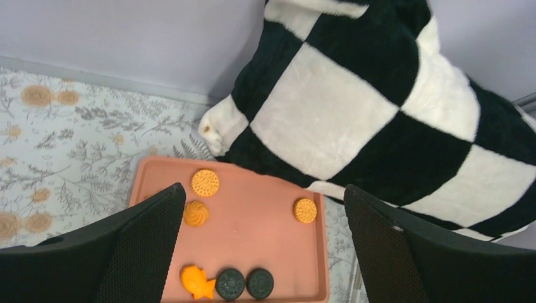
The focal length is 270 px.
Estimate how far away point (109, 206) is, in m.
0.419
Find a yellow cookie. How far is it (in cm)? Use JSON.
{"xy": [205, 180], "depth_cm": 46.0}
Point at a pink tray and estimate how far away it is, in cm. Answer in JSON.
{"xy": [251, 236], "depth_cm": 47.1}
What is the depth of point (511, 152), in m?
0.418
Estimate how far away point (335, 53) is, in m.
0.316
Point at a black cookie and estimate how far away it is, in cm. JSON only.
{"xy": [259, 284], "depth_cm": 43.8}
